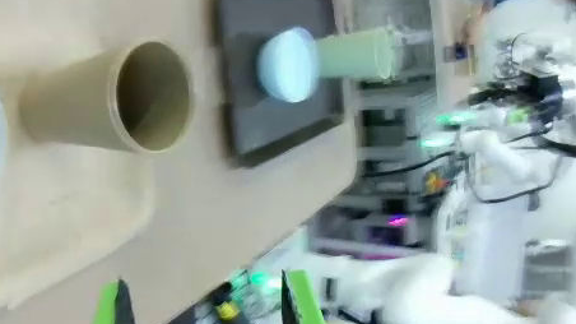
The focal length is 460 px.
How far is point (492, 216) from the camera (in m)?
2.29
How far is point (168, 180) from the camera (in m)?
0.59
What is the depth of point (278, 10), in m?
0.77
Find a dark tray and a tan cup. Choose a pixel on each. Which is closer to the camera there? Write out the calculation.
Dark tray: pixel (254, 9), depth ≈ 71.4 cm
Tan cup: pixel (92, 115), depth ≈ 32.2 cm
Compare the depths: 32.2 < 71.4
Closer: tan cup
